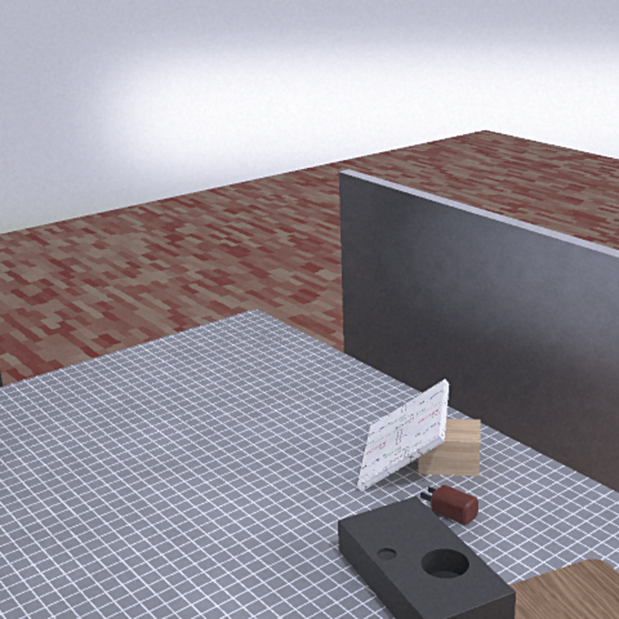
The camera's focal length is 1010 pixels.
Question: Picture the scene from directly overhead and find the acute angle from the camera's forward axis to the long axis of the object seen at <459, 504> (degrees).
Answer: 46°.

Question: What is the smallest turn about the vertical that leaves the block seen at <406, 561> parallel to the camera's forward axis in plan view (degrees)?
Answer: 24°.

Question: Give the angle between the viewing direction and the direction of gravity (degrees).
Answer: 68°.

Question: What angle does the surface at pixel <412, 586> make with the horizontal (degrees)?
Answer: 0°.

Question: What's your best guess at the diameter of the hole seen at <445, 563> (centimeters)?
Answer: 4 centimetres.

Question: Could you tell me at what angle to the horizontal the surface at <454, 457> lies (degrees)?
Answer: 90°.

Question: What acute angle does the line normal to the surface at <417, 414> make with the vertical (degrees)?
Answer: 37°.

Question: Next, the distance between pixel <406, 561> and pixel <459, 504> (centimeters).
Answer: 12 centimetres.

